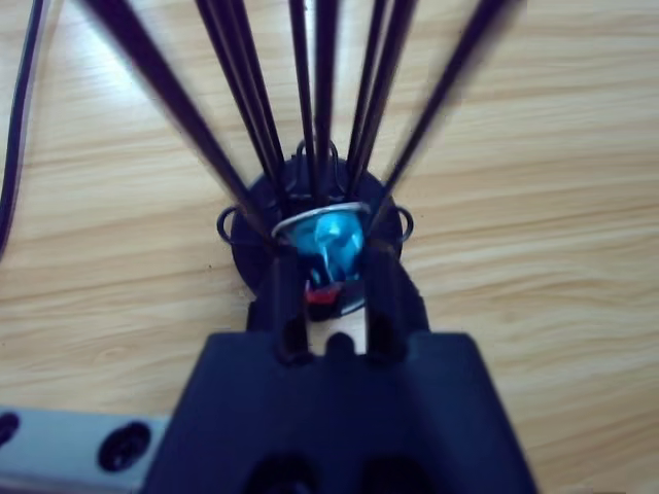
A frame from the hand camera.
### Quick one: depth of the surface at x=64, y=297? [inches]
7.5 inches.

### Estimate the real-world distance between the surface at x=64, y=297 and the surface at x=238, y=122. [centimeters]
16.1 centimeters.

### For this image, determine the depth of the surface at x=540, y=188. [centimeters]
21.9 centimeters.

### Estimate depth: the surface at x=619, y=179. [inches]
8.8 inches.

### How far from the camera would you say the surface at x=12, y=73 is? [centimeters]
21.4 centimeters.

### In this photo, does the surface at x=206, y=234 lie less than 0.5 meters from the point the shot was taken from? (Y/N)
Y.

